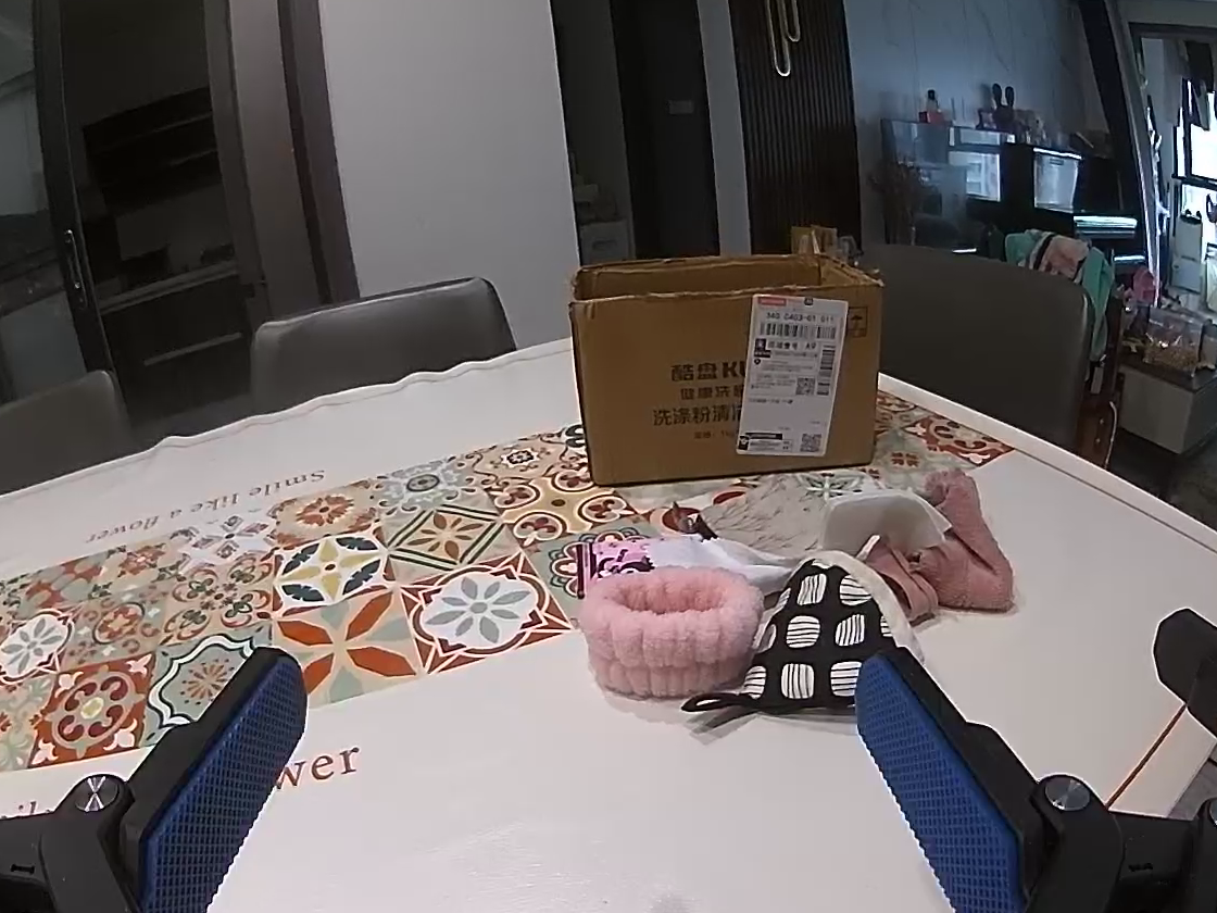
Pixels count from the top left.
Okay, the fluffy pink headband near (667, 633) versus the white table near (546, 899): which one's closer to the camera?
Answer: That would be the white table.
